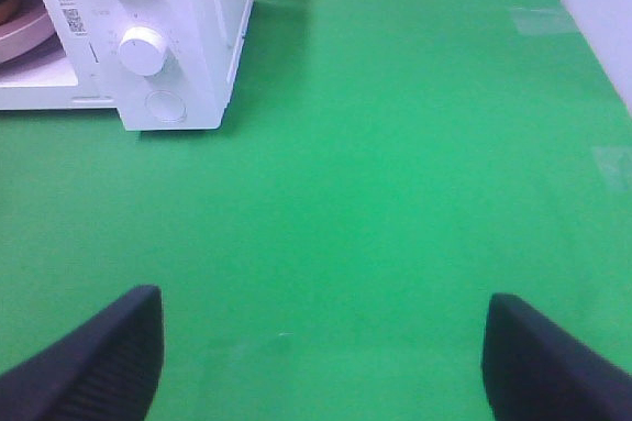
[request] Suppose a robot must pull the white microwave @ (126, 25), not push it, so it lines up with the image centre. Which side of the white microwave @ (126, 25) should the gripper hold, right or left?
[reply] right
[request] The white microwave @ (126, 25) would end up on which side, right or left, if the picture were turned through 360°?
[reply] left
